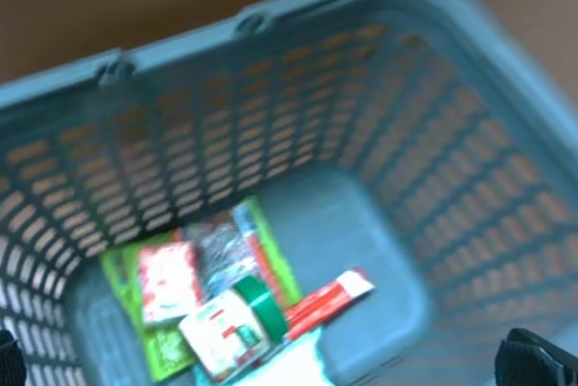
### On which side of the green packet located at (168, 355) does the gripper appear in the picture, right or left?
Right

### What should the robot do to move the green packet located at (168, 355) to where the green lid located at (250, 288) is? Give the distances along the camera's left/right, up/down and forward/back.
Right: 8.0 cm / up: 7.0 cm / back: 2.3 cm

